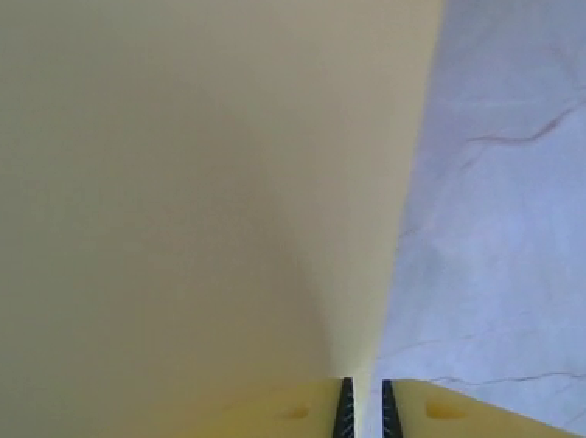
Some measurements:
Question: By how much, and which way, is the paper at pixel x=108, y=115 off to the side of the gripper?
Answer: left by 3.4 cm

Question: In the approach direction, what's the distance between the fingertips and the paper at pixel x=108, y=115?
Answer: approx. 0.7 cm

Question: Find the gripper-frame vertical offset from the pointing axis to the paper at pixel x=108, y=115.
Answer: up by 4.5 cm

